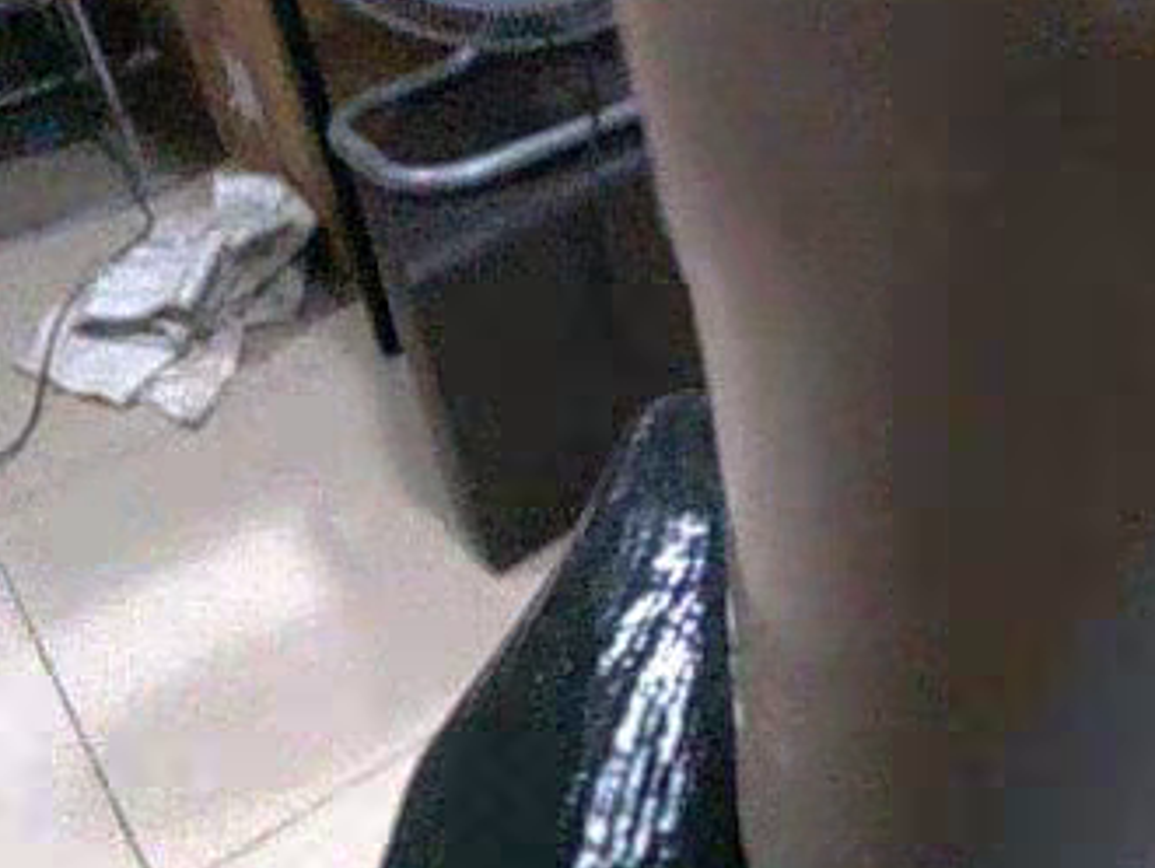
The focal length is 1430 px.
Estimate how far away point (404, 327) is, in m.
1.013
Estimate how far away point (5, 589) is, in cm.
114.3
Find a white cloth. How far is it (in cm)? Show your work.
Location: (155, 330)
Opposite edges: (98, 397), (283, 183)
Apparent size = sqrt((283 - 98)^2 + (397 - 183)^2) = 283 px
Actual size: about 27.4 cm
Depth = focal length * actual size / apparent size = 1430 * 27.4 / 283 = 138.5 cm
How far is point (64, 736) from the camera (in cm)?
101.9
